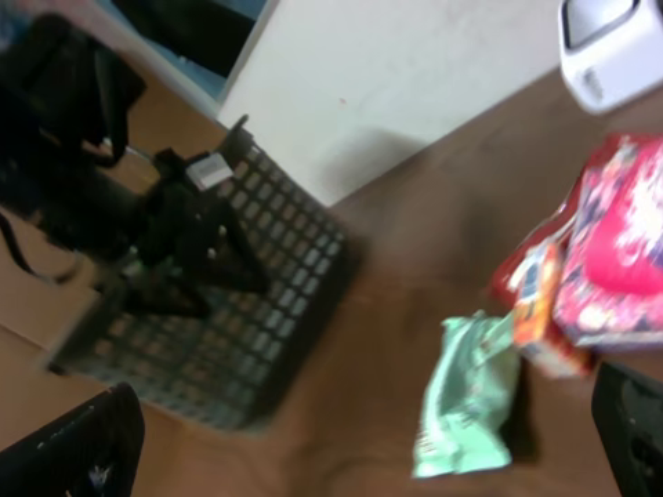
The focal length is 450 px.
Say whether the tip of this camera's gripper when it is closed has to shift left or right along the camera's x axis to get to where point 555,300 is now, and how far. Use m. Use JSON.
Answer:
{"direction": "right", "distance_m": 0.128}

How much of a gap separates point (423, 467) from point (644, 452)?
0.26 metres

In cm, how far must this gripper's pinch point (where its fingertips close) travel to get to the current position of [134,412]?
4.7

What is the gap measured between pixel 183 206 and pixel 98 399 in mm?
245

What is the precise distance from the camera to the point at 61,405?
819mm

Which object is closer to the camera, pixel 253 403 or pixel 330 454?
pixel 330 454

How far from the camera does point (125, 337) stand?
21.02 inches

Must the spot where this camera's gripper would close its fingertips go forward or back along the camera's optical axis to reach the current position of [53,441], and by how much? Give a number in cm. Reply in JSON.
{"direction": "back", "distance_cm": 2.2}

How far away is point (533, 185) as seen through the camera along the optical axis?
0.45 meters

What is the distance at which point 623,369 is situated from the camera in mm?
83

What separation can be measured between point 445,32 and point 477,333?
478 mm

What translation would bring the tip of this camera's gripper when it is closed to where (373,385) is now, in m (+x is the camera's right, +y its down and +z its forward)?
(0.039, 0.108, 0.368)

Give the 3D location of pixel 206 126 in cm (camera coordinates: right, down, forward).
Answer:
(-29.5, -29.0, 107.6)

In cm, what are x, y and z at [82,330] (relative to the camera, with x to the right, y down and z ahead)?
(-27.6, 9.1, 51.0)

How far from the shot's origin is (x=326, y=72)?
0.80 meters

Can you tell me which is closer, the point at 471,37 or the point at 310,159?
the point at 471,37

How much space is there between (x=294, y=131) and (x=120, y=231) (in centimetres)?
72.2

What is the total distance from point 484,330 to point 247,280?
0.17 metres

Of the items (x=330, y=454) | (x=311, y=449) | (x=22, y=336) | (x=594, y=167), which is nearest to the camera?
(x=594, y=167)

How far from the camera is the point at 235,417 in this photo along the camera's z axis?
1.980 feet

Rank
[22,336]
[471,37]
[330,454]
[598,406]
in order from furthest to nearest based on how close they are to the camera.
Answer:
[22,336], [471,37], [330,454], [598,406]

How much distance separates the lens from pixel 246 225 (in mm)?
618

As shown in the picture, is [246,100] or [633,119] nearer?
[633,119]

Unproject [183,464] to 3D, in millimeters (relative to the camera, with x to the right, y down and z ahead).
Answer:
(-267, 391, 823)

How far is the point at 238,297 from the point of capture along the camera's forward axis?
612 mm

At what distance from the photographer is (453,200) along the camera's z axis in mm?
578

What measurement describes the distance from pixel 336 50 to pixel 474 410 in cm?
64.2
